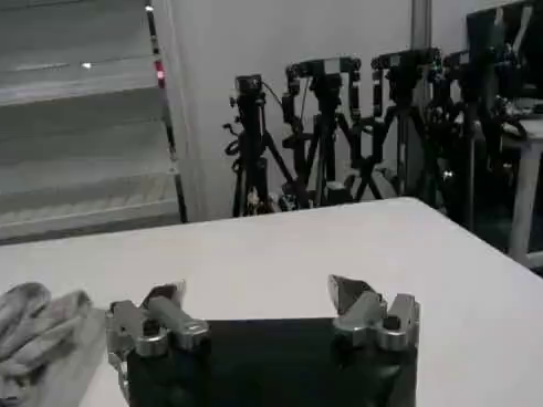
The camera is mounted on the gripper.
Query: Say whether point 183,200 sits closer to the lens than point 144,235 does. True or false?
Result: False.
Query: Say whether point 309,190 sits closer to the lens than point 191,27 does. True or false?
Result: True.
Query: Say whether point 522,231 sits closer to the lens than point 478,326 does. True or false?
Result: False.
Query: What's the distance to point 60,28 from the camera position? Reply in plain English.
Result: Depth: 1.26 meters.
Query: Give me the direct distance from point 191,27 to point 522,231. Reply in plain English.
Result: Around 1.48 meters, point to point.
Query: how far away is point 60,28 from point 478,326
Reply in plain English.
Result: 1.50 meters or so.
Query: How far are point 144,235 and point 183,200 from each other? Reply in plain English.
Result: Estimated: 0.29 meters.
